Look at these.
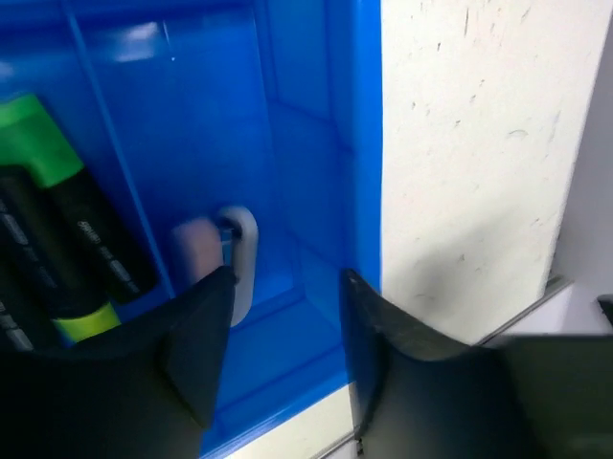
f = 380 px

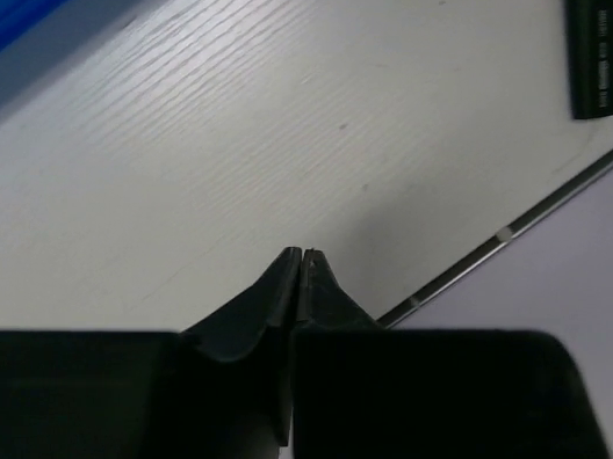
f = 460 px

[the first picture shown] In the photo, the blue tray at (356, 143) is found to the right of the gripper.
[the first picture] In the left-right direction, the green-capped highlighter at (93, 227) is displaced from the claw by 3.3 inches left.
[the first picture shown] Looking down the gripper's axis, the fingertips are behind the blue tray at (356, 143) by 1.4 inches.
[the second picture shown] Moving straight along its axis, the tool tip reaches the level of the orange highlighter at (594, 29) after 5.1 inches.
